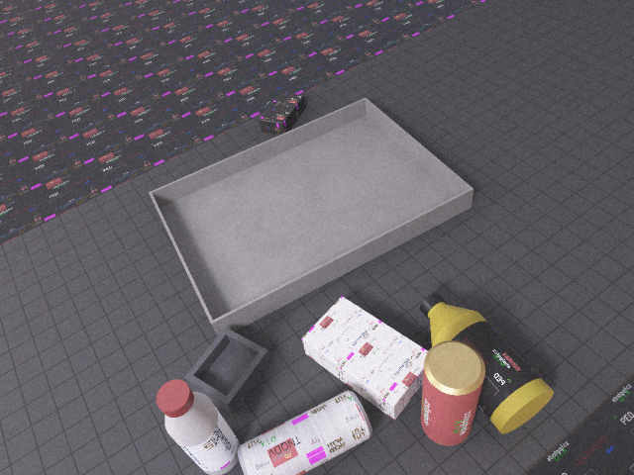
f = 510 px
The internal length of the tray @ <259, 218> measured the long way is 39.6 cm.
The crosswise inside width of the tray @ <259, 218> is 27.8 cm.
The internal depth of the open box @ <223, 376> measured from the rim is 2.0 cm.
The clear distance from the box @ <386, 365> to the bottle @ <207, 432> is 12.4 cm.
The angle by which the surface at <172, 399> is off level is 0 deg.
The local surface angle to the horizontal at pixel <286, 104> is 0 deg.
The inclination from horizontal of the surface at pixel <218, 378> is 0 deg.
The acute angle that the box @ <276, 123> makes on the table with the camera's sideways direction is 66 deg.
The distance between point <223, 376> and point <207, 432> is 13.9 cm.
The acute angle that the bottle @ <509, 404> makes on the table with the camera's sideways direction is 61 deg.
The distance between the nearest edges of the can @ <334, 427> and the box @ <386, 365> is 1.3 cm.
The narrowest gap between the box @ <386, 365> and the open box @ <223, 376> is 4.2 cm.
